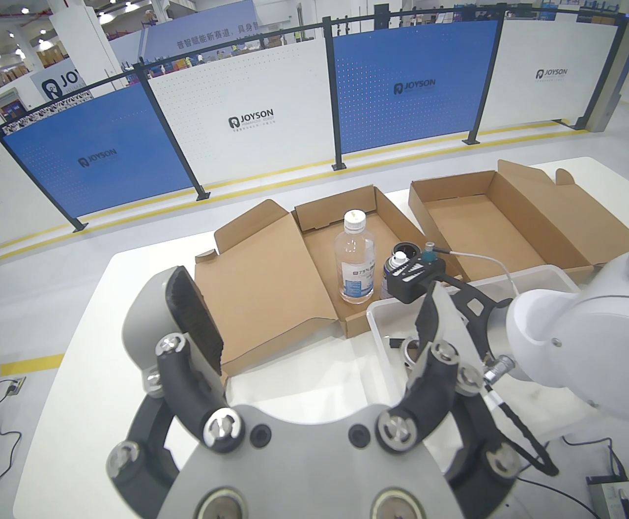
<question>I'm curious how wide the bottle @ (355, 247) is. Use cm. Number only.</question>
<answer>6.0</answer>
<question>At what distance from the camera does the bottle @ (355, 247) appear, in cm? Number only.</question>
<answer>35.2</answer>
